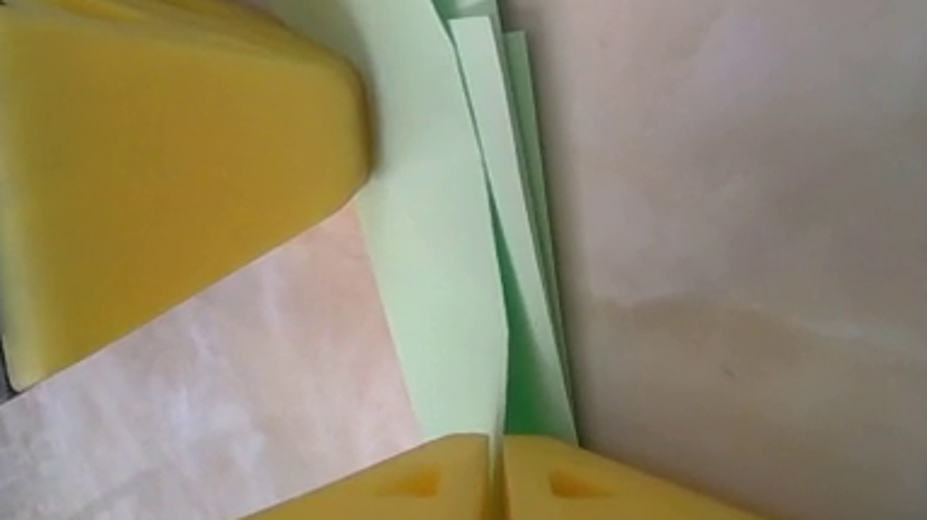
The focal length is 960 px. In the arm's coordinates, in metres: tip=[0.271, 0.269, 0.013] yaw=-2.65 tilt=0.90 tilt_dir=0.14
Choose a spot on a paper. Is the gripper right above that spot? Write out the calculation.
Paper: pixel (451, 260)
Going straight down, the gripper lands at: (525, 470)
Error right in the image: about -0.007 m
Error up in the image: about 0.020 m
Image right, in the arm's axes = (cos(yaw), sin(yaw)) = (cos(-2.65), sin(-2.65)) = (-0.882, -0.472)
Image up, in the arm's axes = (-sin(yaw), cos(yaw)) = (0.472, -0.882)
Move = error right * image right + error up * image up = -0.007 * (-0.882, -0.472) + 0.020 * (0.472, -0.882) = (0.016, -0.014) m
Target = tip + move = (0.271, 0.269) + (0.016, -0.014) = (0.287, 0.255) m
Distance to move = sqrt(0.016^2 + (-0.014)^2) = 0.021 m
Lined up (within 0.02 m)? 0.021 >= 0.02, so no
